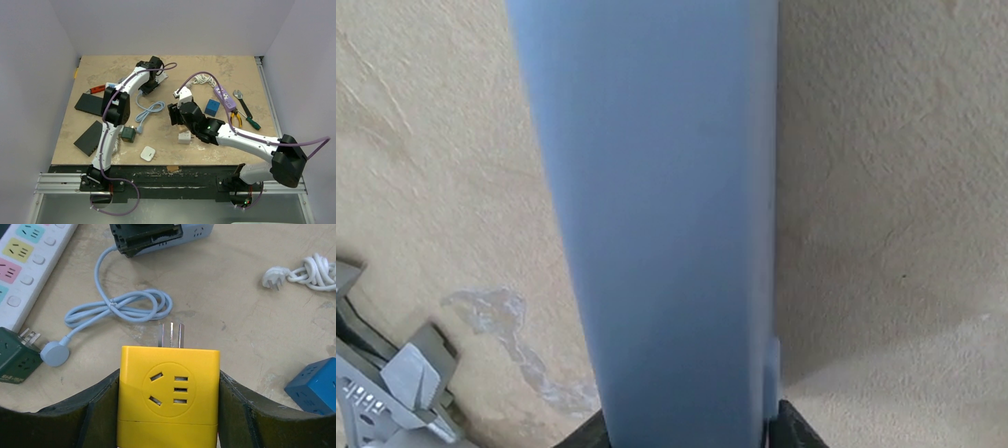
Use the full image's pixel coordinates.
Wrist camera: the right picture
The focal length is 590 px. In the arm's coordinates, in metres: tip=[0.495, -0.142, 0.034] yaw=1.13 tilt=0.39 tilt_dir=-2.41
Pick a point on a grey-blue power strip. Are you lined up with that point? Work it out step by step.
Grey-blue power strip: at (646, 179)
Where the gripper would land: (704, 403)
Offset right in the picture ≈ 0.008 m (as if seen from straight overhead; perspective puts the point's pixel left of the landing spot)
Offset up in the picture ≈ 0.080 m
Picture right, in the arm's axes = (cos(yaw), sin(yaw)) = (cos(1.13), sin(1.13)) = (0.427, 0.904)
Picture up, in the arm's axes = (-sin(yaw), cos(yaw)) = (-0.904, 0.427)
Move = offset right × picture right + offset up × picture up = 0.008 × (0.427, 0.904) + 0.080 × (-0.904, 0.427) = (-0.069, 0.041) m
Target = tip + move = (0.495, -0.142) + (-0.069, 0.041) = (0.426, -0.101) m
Length of the move = √((-0.069)² + 0.041²) = 0.080 m
Lined up (within 0.02 m)? 0.080 ≥ 0.02, so no
